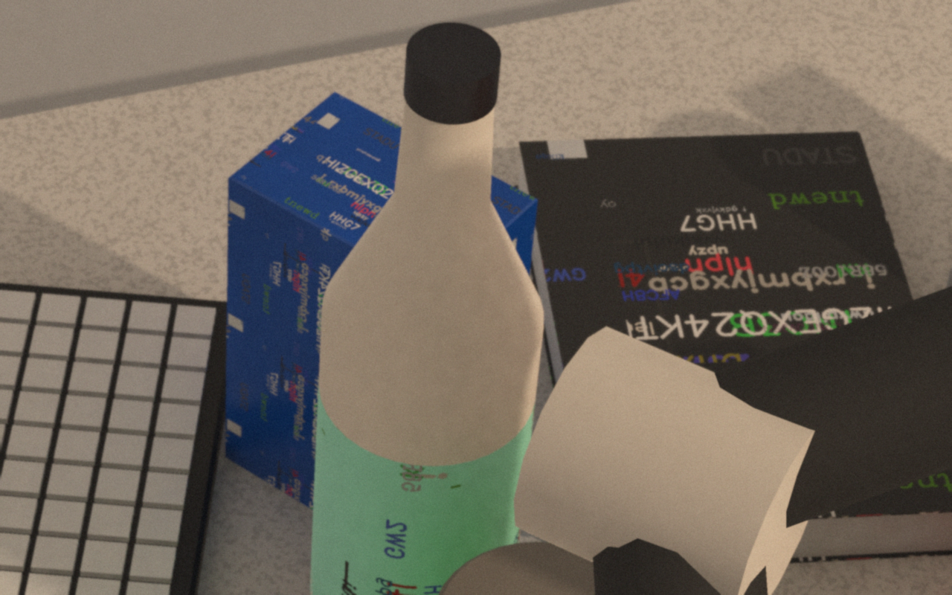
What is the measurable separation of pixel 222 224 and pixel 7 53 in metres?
0.25

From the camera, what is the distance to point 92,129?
52.85 inches

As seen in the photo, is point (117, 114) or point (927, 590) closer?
point (927, 590)

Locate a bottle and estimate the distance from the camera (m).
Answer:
(426, 349), 0.975 m

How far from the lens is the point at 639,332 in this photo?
4.045 feet

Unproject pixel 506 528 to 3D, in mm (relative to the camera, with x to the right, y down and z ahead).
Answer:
(11, 82, 1052)

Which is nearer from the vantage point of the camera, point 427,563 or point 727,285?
point 427,563

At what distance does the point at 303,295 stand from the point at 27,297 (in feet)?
0.59

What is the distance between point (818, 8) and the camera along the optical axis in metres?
1.44

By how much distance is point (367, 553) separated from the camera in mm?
1044

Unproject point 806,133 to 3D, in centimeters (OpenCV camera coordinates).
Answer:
(14.9, -7.4, 133.1)

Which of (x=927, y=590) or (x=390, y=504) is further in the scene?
(x=927, y=590)

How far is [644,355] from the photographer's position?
0.74 meters

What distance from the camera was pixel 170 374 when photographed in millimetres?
1212

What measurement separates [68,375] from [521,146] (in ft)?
0.77

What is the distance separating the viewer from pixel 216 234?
4.260 ft

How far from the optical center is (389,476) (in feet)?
3.32

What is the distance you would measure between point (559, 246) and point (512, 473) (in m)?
0.25
